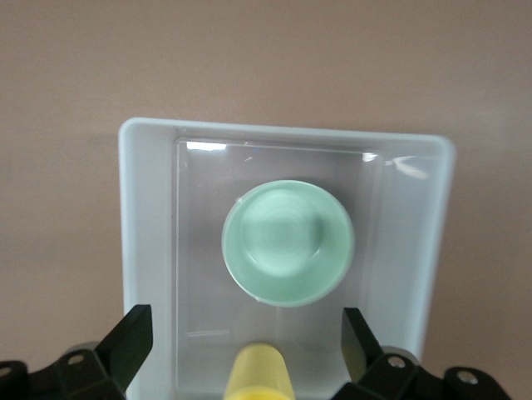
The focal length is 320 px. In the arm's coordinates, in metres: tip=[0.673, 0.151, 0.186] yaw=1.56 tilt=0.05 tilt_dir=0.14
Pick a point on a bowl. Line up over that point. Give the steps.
Bowl: pixel (287, 241)
Where the gripper would land: (257, 238)
Error right in the picture ~ 0.032 m
Error up in the picture ~ -0.005 m
Picture right, in the arm's axes = (cos(yaw), sin(yaw)) = (cos(1.56), sin(1.56)) = (0.011, 1.000)
Picture up, in the arm's axes = (-sin(yaw), cos(yaw)) = (-1.000, 0.011)
Move = error right * picture right + error up * picture up = 0.032 * (0.011, 1.000) + (-0.005) * (-1.000, 0.011) = (0.005, 0.032) m
New position = tip + move = (0.673, 0.151) + (0.005, 0.032) = (0.678, 0.183) m
Distance to move = sqrt(0.005**2 + 0.032**2) = 0.032 m
Lined up before moving (within 0.02 m)? 0.032 >= 0.02, so no
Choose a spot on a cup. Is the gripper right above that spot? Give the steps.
Cup: pixel (260, 371)
Where the gripper would land: (257, 238)
Error right in the picture ~ 0.001 m
Error up in the picture ~ -0.121 m
Picture right, in the arm's axes = (cos(yaw), sin(yaw)) = (cos(1.56), sin(1.56)) = (0.011, 1.000)
Picture up, in the arm's axes = (-sin(yaw), cos(yaw)) = (-1.000, 0.011)
Move = error right * picture right + error up * picture up = 0.001 * (0.011, 1.000) + (-0.121) * (-1.000, 0.011) = (0.121, 0.000) m
New position = tip + move = (0.673, 0.151) + (0.121, 0.000) = (0.794, 0.151) m
Distance to move = sqrt(0.121**2 + 0.000**2) = 0.121 m
Lined up (within 0.02 m)? 0.121 >= 0.02, so no
